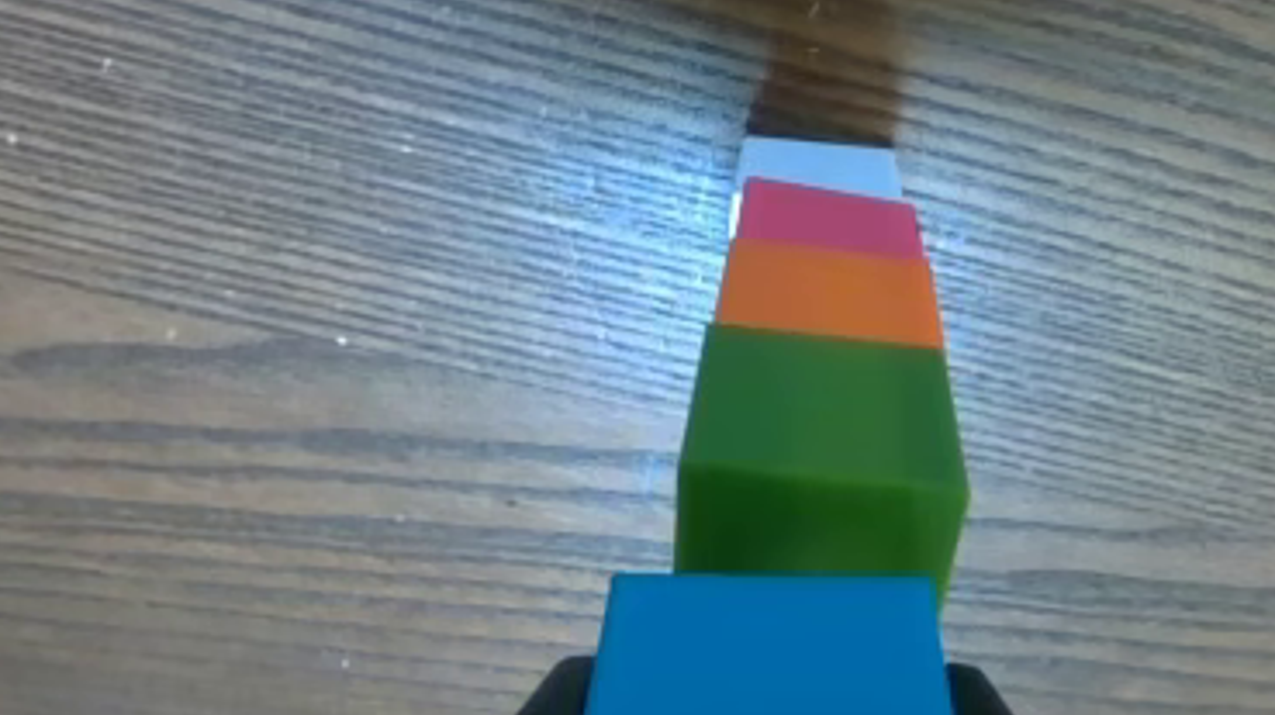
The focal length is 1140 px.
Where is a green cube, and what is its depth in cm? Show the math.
Location: (820, 461)
Endpoints: (686, 445), (964, 477)
Span in the image = √((964 - 686)² + (477 - 445)²) = 280 px
True span ≈ 2.5 cm
Distance from the camera = focal length · true span / span in the image = 1140 · 2.5 / 280 = 10.2 cm
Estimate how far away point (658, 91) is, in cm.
18.6
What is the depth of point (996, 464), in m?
0.219
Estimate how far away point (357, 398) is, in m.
0.218
